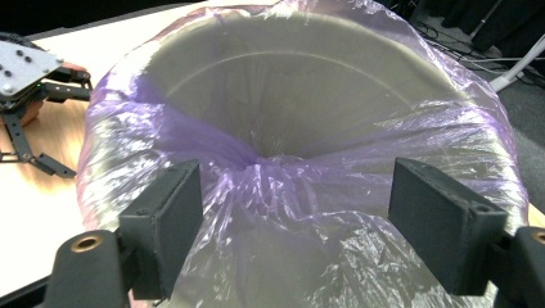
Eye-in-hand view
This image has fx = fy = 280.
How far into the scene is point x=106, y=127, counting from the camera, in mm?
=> About 124 mm
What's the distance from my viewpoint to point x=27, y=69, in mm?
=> About 259 mm
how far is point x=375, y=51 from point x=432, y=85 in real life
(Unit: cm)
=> About 4.8 cm
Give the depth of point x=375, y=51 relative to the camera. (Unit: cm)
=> About 20.9 cm
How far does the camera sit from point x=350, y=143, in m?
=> About 0.230 m
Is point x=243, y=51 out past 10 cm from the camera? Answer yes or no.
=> Yes
